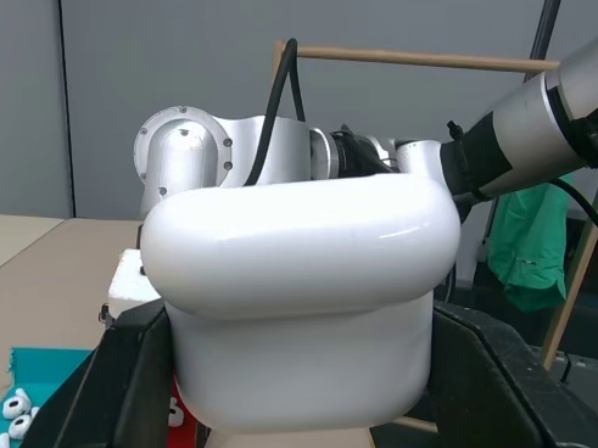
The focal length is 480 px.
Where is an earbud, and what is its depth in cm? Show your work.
Position in the image: (15, 407)
Opposite edges: (5, 417), (26, 396)
Apparent span = √((26 - 5)² + (417 - 396)²) = 30 px
True span ≈ 1.9 cm
Distance = focal length · true span / apparent span = 480 · 1.9 / 30 = 30.4 cm
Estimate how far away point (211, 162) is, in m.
0.277
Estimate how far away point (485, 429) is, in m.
0.070
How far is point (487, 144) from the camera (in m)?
0.324
